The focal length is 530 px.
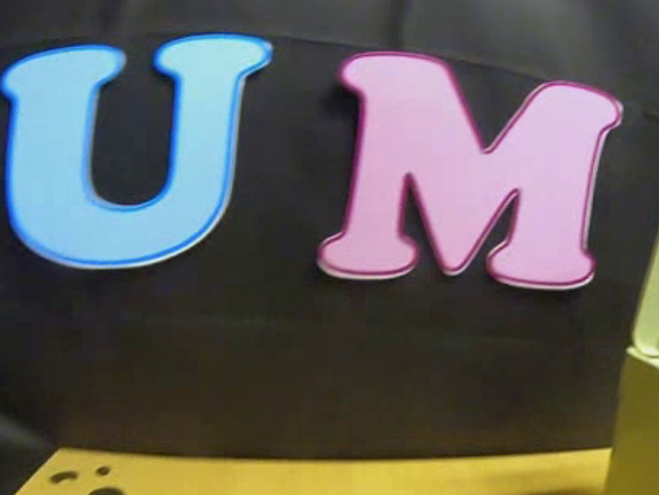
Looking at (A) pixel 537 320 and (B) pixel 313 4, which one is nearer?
(B) pixel 313 4

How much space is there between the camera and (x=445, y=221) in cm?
61.3

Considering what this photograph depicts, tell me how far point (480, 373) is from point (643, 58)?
1.842 ft

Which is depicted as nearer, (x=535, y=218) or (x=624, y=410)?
(x=624, y=410)

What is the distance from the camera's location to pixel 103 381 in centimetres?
63.9

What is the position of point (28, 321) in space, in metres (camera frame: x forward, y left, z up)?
(0.607, 0.409, -0.083)

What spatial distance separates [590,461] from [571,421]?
0.10 meters

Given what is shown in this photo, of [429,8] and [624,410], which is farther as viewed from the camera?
[429,8]

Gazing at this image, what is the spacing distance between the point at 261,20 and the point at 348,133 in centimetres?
19.7

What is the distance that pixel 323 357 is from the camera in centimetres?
64.5

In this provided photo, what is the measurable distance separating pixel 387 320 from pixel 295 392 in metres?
0.17

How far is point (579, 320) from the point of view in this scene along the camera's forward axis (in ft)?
2.10

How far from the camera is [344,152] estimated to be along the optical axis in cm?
59.8

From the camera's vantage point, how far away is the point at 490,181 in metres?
0.60

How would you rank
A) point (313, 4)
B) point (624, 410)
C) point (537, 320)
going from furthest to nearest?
point (537, 320) > point (313, 4) > point (624, 410)

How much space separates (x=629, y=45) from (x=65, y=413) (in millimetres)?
973

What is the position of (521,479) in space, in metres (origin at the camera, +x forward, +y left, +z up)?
(0.632, -0.271, -0.374)

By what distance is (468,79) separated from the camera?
0.58 meters

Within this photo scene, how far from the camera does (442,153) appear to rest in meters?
0.60

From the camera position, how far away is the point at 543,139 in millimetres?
599

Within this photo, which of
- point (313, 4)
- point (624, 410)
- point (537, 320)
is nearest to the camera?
point (624, 410)

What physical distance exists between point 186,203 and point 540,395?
560 millimetres

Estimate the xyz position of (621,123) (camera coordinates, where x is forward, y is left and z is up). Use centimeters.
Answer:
(59.6, -36.9, 21.0)
